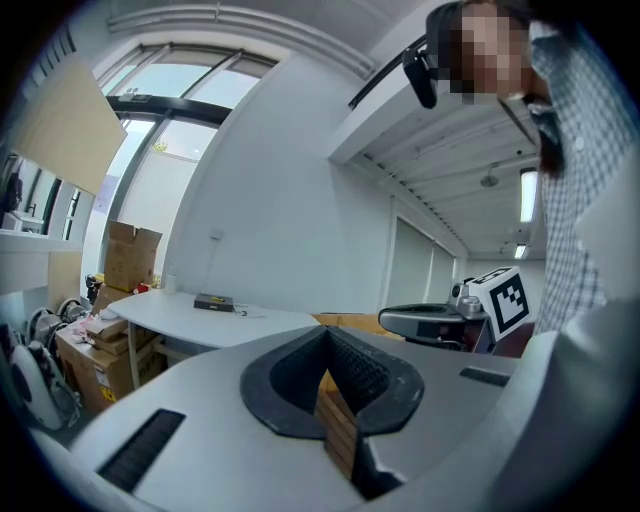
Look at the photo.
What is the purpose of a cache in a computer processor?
A processor cache stores frequently used data and instructions so that they can be accessed more quickly than from main memory.
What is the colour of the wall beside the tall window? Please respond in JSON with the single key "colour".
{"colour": "white"}
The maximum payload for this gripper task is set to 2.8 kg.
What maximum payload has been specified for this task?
The specified maximum payload is 2.8 kg.
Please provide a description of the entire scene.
The view shows a bright indoor room with white walls, a tall window and a white table with a small dark box on it. Cardboard boxes are stacked on the left, while a person in a checked shirt stands on the right near a white block bearing a black-and-white square marker. Dark gripper parts occupy the foreground.
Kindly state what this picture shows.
The picture shows a wide-angle view from a gripper in a white-walled room containing a table, cardboard boxes and a person in a checked shirt.
Where along the depth axis is the surface at <440, 286>, counting from the camera? Use m. Roughly is fine.
about 3.3 m
